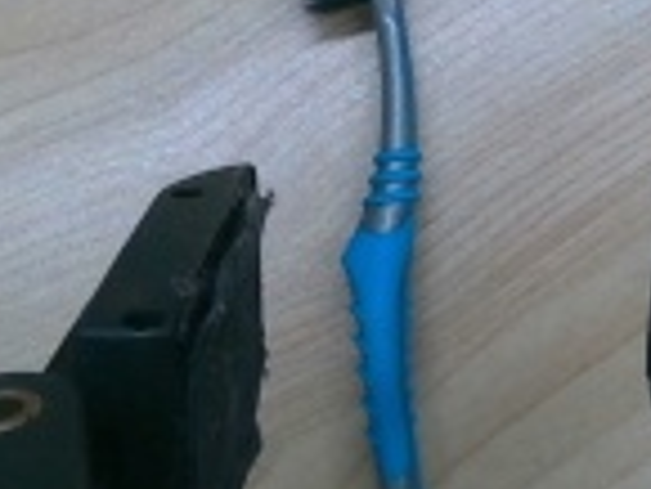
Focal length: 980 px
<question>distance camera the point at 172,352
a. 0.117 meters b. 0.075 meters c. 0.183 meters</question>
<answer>b. 0.075 meters</answer>
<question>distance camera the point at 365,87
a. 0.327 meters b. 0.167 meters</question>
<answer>b. 0.167 meters</answer>
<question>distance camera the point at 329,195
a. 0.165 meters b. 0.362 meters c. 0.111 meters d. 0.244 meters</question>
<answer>a. 0.165 meters</answer>
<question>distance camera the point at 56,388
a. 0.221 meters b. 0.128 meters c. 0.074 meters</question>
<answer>c. 0.074 meters</answer>
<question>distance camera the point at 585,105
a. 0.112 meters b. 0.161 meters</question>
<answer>b. 0.161 meters</answer>
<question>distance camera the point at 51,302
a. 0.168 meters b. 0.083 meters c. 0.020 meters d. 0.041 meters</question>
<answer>a. 0.168 meters</answer>
